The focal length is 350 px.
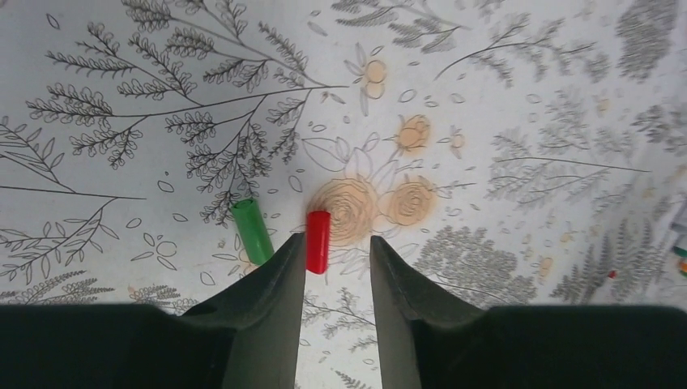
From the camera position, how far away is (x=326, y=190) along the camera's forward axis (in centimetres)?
17.5

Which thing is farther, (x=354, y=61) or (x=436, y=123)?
(x=436, y=123)

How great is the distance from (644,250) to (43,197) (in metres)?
0.427

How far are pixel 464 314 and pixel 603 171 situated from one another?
0.247m

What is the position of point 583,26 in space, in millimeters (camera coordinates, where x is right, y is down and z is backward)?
(139, -100, -200)

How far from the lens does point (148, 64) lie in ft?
0.428

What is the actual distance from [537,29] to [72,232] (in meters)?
0.246

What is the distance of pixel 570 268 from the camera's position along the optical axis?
276 millimetres

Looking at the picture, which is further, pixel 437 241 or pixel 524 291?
pixel 524 291

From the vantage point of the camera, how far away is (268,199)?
165 mm

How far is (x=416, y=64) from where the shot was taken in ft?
0.558

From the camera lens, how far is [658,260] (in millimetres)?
325

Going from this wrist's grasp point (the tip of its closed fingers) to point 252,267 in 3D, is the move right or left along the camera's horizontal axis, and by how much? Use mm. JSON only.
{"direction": "left", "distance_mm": 44}

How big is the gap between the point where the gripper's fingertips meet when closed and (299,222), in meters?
0.034

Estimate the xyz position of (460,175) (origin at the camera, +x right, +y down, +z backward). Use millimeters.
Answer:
(67, -13, -203)

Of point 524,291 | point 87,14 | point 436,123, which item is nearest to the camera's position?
point 87,14

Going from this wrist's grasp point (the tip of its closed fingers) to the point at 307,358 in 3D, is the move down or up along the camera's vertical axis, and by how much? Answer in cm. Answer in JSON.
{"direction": "down", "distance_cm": 7.7}

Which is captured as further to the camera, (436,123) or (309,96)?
(436,123)

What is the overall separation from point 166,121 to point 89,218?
0.166 feet

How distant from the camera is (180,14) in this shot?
0.129 m

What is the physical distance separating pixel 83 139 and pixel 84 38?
3.6cm

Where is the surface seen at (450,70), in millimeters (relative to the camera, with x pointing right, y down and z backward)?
(54, -66, -178)

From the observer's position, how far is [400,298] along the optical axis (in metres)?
0.083

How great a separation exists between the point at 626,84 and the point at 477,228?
0.461ft

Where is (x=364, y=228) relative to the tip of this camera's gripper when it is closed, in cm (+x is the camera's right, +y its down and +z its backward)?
(1.3, -0.2, -4.1)

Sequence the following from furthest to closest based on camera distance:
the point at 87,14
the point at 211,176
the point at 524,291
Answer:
the point at 524,291
the point at 211,176
the point at 87,14

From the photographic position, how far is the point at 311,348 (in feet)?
0.674
